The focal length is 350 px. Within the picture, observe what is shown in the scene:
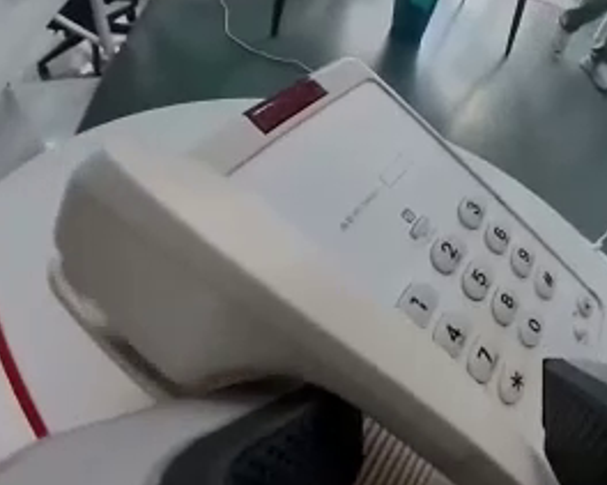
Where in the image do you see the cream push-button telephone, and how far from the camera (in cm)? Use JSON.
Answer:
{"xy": [451, 267], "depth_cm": 13.7}

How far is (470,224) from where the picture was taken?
0.479ft

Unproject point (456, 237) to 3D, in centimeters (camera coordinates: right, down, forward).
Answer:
(6.5, -0.1, 14.2)

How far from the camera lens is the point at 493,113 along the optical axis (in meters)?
1.278

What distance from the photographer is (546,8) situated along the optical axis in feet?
6.601

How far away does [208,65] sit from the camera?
51.88 inches

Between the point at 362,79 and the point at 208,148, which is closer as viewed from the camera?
the point at 208,148

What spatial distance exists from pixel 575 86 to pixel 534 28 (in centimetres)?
67.6

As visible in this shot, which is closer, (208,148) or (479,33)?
(208,148)

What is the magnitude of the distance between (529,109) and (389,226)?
1657mm

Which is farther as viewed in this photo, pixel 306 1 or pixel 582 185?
pixel 306 1

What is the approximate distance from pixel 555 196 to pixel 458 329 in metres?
1.301

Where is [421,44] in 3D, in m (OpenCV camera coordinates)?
(0.524, -0.986, 1.489)

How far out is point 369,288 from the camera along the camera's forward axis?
5.00 inches

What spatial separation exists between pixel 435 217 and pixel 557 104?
1.829 meters

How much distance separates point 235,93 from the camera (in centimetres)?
125.2

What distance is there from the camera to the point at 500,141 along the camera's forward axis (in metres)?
1.197

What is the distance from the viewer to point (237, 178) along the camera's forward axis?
0.421 feet
